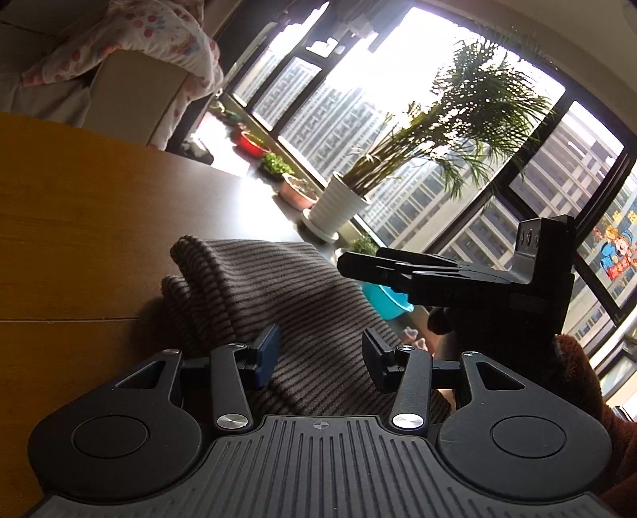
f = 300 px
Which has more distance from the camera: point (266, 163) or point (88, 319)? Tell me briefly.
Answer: Point (266, 163).
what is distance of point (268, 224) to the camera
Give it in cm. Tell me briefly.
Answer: Roughly 40.1 centimeters from the viewpoint.
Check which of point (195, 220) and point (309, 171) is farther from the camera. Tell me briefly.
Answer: Point (309, 171), by depth.
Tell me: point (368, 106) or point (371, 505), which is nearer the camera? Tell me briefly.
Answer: Point (371, 505) is closer.
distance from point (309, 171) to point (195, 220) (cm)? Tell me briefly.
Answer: Close to 248.0 centimeters.
